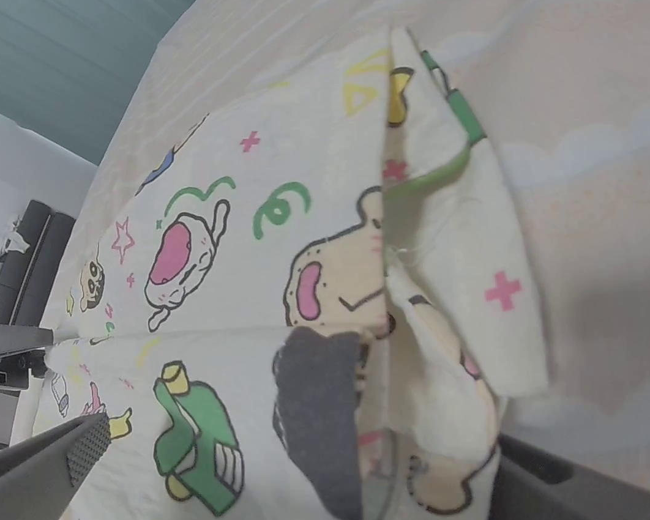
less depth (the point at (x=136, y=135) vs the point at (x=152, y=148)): point at (x=152, y=148)
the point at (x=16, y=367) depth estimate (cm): 17.2
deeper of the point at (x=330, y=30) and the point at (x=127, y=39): point at (x=127, y=39)
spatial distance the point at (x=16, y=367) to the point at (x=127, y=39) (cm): 173.9
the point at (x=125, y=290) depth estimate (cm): 13.9
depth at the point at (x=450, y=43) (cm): 13.1
